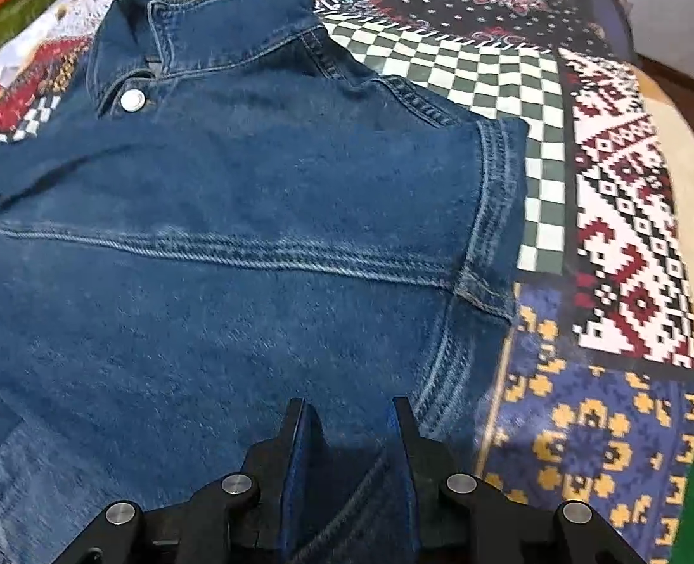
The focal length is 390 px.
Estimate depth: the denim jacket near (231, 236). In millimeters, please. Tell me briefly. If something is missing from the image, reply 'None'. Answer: Relative to the camera, the denim jacket near (231, 236) sits at a depth of 160mm.
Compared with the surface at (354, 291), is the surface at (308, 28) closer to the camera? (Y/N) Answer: N
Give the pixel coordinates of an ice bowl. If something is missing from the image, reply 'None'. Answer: None
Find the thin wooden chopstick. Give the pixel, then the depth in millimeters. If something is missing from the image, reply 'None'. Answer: None
